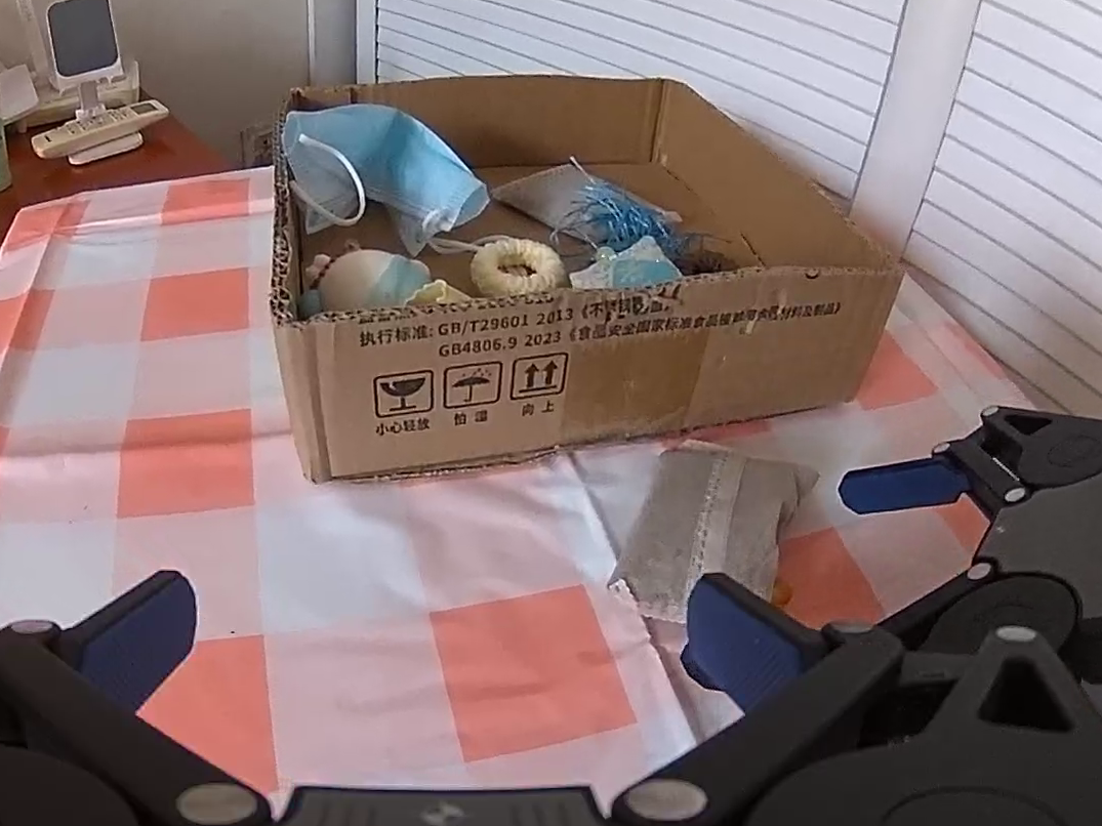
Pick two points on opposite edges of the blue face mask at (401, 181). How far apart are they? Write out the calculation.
True span ≈ 10.1 cm
Edge pixels: (286, 155), (488, 201)
Span in pixels = sqrt((488 - 286)^2 + (201 - 155)^2) = 207 px
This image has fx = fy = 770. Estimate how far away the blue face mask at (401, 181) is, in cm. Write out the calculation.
Depth = focal length * true span / span in pixels = 770 * 10.1 / 207 = 37.6 cm
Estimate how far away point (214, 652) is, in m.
0.24
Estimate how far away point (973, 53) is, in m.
0.37
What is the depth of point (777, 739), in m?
0.07
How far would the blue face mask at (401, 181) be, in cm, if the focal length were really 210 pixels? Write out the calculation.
Depth = focal length * true span / span in pixels = 210 * 10.1 / 207 = 10.2 cm
